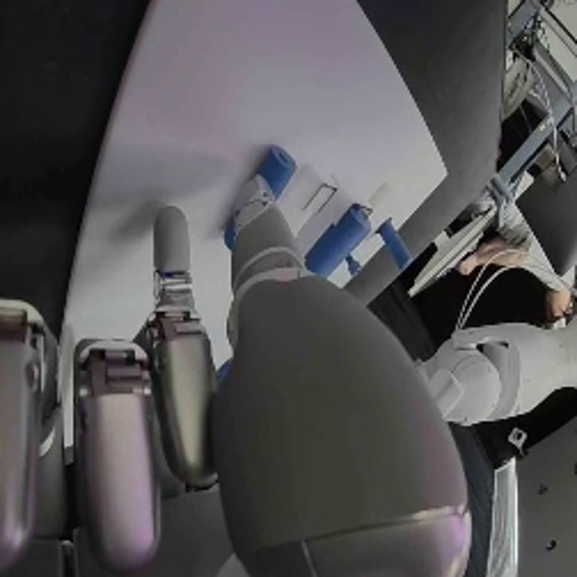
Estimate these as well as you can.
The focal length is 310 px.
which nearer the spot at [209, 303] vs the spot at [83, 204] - The spot at [83, 204]
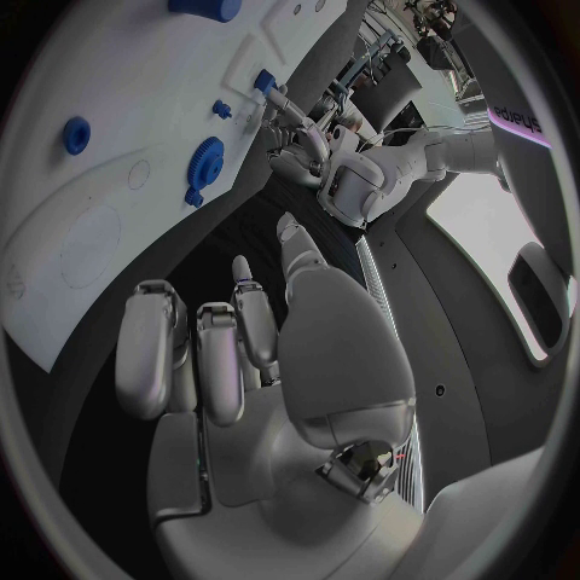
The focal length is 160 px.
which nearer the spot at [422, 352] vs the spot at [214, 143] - The spot at [214, 143]
